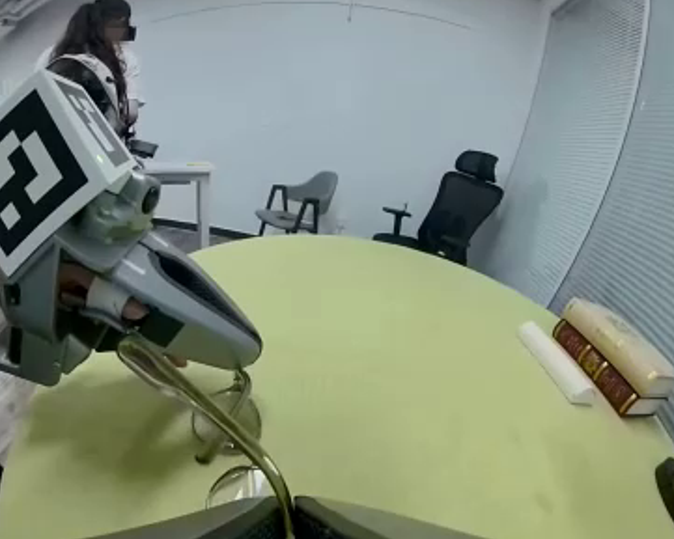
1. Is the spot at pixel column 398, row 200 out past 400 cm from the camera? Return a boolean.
false
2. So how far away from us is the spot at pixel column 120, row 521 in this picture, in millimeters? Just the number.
88
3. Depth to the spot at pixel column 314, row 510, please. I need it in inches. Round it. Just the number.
3
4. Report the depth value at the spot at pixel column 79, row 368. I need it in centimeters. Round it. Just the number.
18
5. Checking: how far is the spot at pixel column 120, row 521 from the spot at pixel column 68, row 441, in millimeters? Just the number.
81
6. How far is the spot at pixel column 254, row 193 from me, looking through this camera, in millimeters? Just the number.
2658
